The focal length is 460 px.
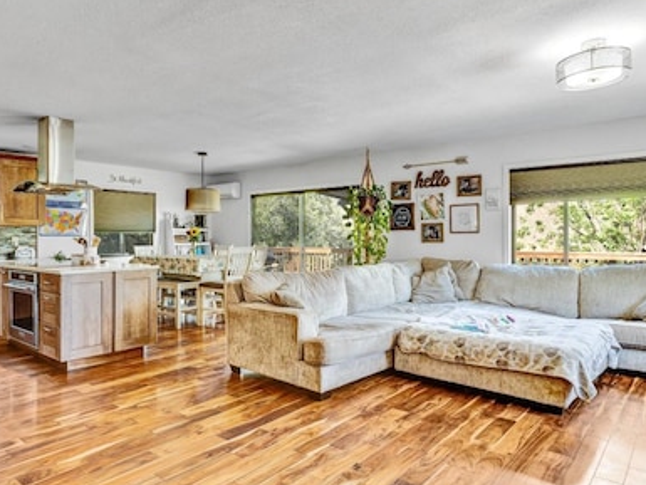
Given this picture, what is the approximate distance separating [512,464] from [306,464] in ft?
3.53

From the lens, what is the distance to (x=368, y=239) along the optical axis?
5506 millimetres

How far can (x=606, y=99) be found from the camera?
4.25 meters

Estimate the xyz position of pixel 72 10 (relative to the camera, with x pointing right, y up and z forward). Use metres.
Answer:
(-1.34, 1.24, 2.33)

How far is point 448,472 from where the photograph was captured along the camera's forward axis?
7.88 ft

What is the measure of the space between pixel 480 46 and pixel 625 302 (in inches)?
119

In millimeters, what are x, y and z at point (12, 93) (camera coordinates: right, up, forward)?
(-2594, 1246, 3613)

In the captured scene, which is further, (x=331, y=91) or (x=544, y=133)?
(x=544, y=133)

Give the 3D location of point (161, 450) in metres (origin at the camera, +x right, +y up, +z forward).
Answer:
(-0.90, -1.15, 2.51)

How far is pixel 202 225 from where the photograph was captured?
8859 millimetres

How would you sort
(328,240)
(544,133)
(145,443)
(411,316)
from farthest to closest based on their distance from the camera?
(328,240), (544,133), (411,316), (145,443)

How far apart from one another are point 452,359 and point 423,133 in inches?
111

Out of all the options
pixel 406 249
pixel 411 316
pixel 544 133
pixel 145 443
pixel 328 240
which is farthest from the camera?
pixel 328 240

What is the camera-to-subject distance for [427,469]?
7.96 ft

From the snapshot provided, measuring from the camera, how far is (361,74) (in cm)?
345

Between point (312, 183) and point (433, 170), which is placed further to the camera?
point (312, 183)

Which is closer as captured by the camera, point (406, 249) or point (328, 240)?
point (406, 249)

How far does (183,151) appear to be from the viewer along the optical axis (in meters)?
6.33

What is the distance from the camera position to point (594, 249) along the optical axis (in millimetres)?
5466

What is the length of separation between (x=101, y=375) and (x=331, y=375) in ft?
6.55

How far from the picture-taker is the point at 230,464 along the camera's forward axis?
2.39m

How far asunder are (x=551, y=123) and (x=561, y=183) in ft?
2.40

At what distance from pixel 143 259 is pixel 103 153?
5.37 feet
